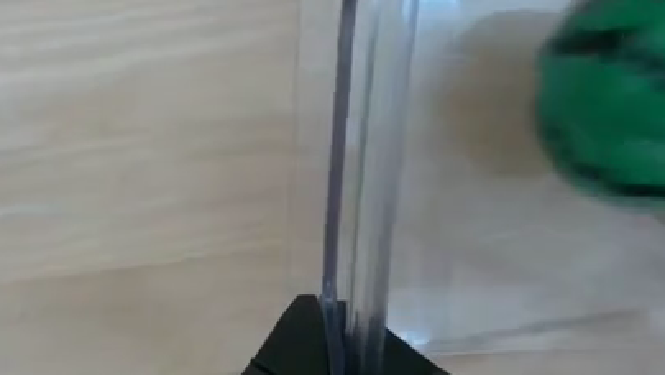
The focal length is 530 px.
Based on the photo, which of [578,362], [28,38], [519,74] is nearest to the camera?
[28,38]

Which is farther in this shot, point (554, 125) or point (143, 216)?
point (143, 216)

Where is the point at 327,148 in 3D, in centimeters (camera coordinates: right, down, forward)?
(-0.2, -1.4, 19.8)

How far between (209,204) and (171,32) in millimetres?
61

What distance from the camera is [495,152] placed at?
20.8 centimetres

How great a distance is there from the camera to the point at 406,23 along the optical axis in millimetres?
194

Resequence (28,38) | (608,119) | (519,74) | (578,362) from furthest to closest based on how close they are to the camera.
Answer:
(578,362)
(519,74)
(28,38)
(608,119)

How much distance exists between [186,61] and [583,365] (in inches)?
7.91

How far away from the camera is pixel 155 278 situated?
19.2 cm

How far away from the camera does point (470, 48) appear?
7.81 inches

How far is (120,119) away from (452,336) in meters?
0.15

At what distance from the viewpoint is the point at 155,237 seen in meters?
0.19

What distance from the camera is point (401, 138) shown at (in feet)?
0.66

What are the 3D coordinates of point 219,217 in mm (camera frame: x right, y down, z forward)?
(-42, 11, 194)

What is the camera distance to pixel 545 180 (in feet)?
0.70

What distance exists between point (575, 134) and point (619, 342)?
0.13 m

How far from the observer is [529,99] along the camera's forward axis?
20.6 centimetres

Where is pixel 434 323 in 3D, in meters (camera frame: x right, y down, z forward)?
(0.040, 0.054, 0.213)

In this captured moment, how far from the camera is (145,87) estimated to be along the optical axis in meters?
0.18

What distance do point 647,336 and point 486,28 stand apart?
14.6 centimetres

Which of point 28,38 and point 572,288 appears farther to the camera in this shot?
point 572,288

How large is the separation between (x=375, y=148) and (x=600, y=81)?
0.260ft

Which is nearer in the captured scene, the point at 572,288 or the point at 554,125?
the point at 554,125
